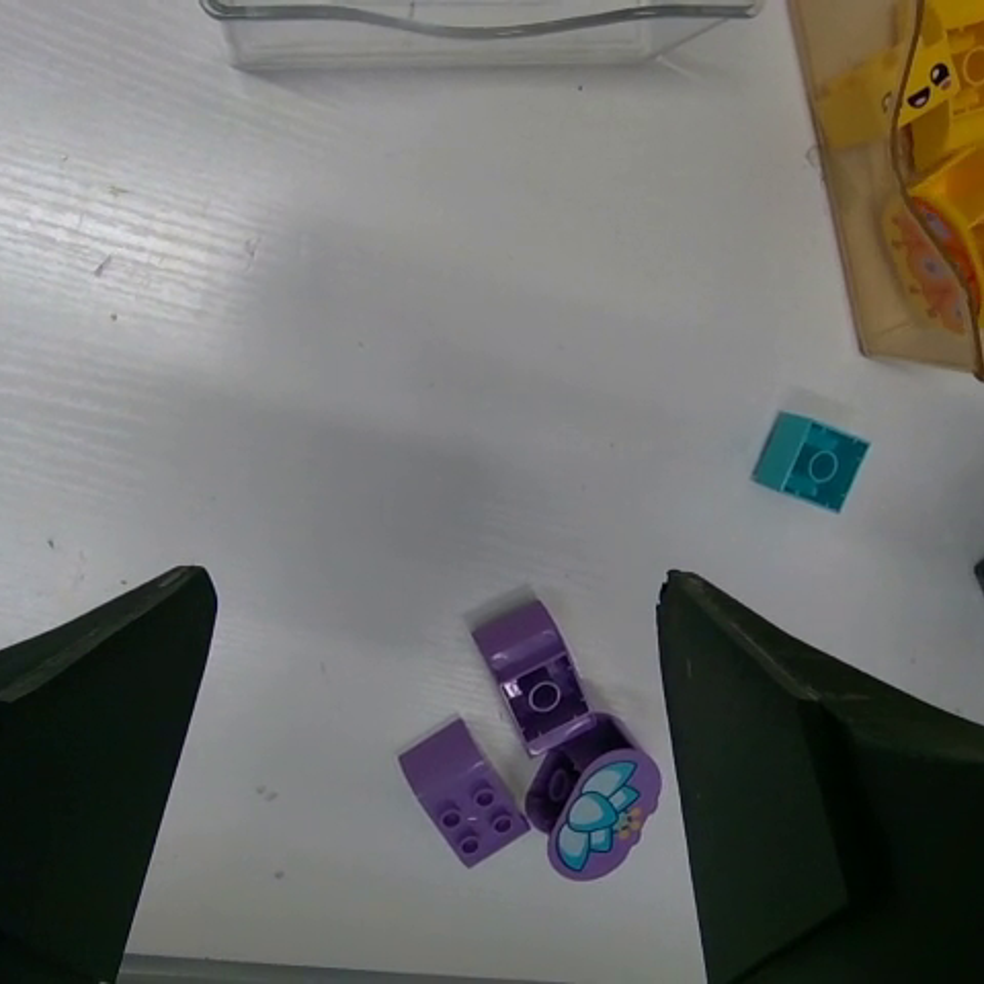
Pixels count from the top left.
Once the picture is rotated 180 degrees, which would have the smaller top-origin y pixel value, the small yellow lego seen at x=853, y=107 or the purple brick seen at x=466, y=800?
The purple brick.
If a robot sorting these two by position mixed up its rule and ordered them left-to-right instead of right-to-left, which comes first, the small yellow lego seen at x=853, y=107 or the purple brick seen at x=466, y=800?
The purple brick.
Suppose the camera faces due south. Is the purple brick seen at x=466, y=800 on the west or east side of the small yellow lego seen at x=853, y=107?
East.
